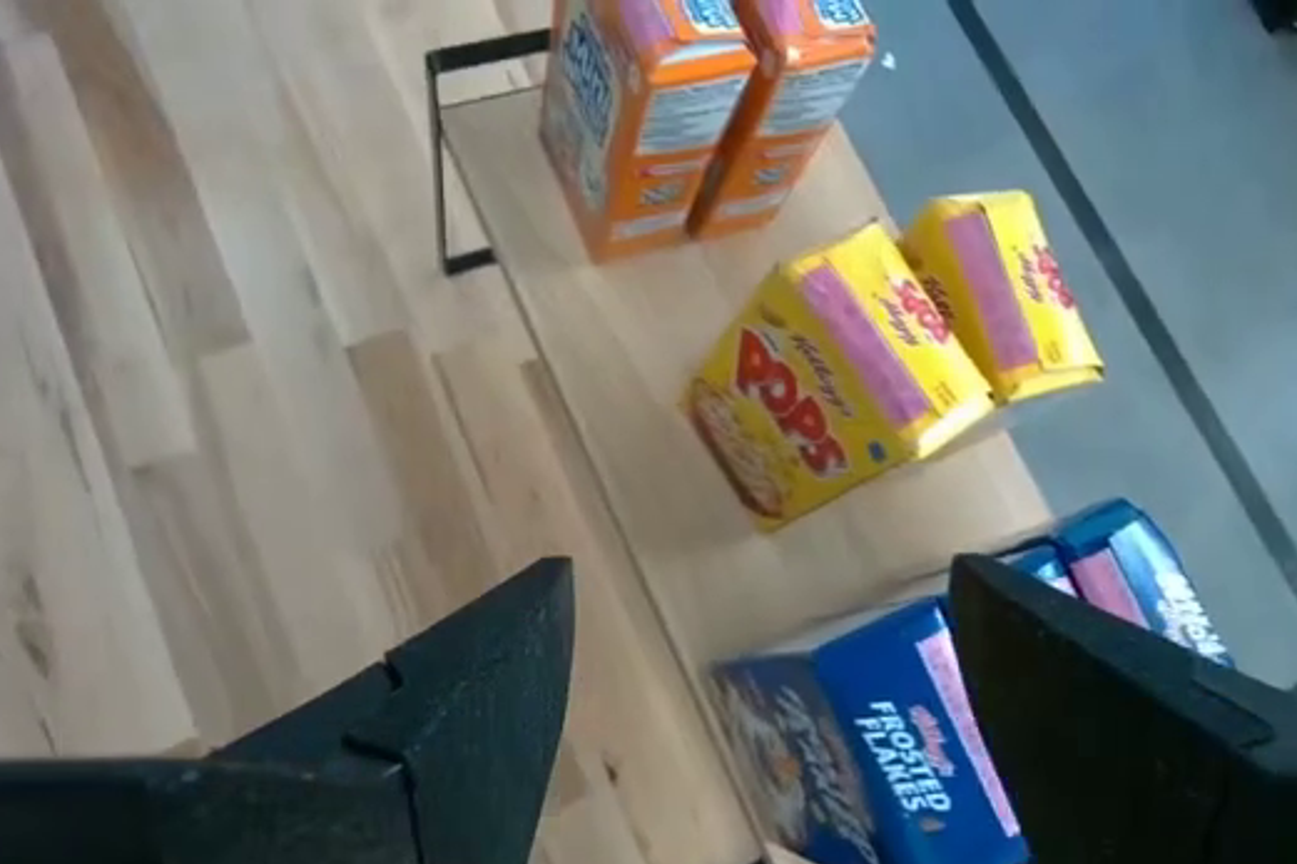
Input: Which way, left or right, should the blue cereal box at column 870, row 775 be dragged across the image to reach the orange cardboard box at column 648, row 70?
Output: left
Input: What is the camera-frame offset (left/right, up/down, forward/back) of the yellow cereal box at column 837, row 389 relative to the orange cardboard box at column 648, row 70? Use mm. Positive means right and down and forward.
Output: 60, 102, 0
Input: Does the yellow cereal box at column 837, row 389 come in narrower than 30 mm?
Output: no
Input: Answer down or up: on screen, which way is the blue cereal box at column 870, row 775 from the yellow cereal box at column 837, row 389?
Output: down
